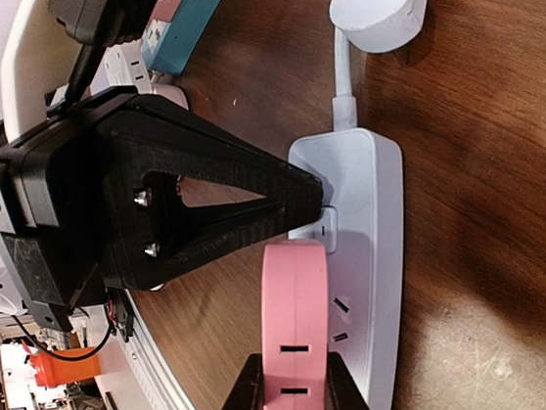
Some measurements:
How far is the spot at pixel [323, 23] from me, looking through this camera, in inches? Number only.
6.2
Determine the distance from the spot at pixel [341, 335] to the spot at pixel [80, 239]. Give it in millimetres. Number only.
100
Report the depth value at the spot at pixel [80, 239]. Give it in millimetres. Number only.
96
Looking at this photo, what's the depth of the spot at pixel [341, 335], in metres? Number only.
0.119
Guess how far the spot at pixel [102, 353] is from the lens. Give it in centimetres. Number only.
61.8
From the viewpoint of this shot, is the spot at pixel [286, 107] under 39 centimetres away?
yep
